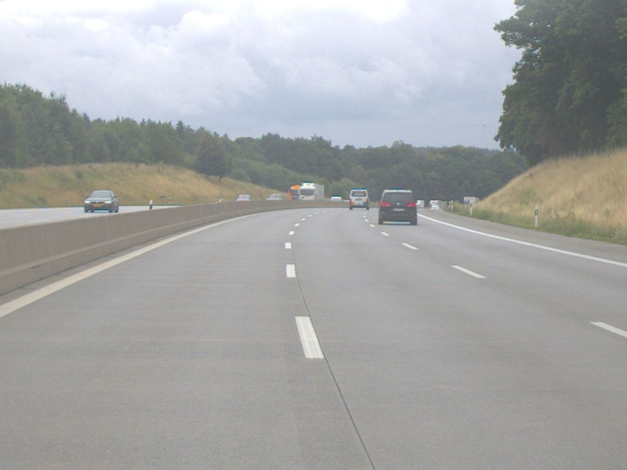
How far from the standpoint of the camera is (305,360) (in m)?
17.7

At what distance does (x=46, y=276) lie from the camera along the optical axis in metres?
31.4

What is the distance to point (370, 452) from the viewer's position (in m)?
11.7

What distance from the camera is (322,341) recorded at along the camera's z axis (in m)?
19.7

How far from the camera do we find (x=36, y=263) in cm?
3098

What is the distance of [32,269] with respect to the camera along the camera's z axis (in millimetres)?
30182

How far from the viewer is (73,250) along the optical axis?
36194 millimetres
